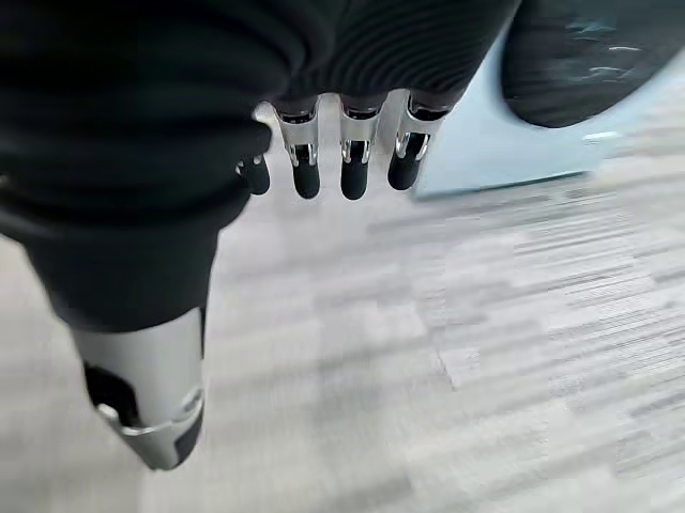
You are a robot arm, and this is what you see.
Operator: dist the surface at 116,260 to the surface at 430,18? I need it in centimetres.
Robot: 8 cm
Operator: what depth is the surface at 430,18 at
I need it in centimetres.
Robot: 7 cm
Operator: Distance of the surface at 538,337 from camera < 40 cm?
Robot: no
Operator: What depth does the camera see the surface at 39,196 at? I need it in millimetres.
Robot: 63 mm
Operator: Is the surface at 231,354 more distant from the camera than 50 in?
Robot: no
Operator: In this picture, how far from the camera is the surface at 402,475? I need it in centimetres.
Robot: 54 cm
